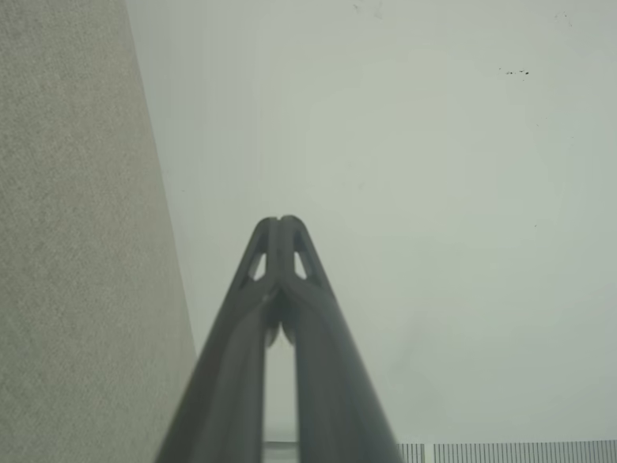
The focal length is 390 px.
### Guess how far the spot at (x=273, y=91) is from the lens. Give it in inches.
That's 21.7 in.

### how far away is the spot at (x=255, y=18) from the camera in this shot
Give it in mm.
I'd estimate 501 mm.

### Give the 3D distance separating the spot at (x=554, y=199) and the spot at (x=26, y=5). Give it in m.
approx 0.708 m

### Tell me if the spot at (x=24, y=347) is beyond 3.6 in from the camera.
Yes.

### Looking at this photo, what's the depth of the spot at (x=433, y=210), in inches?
I'd estimate 25.5 in.

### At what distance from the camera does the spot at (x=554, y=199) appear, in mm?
Somewhere near 631 mm.

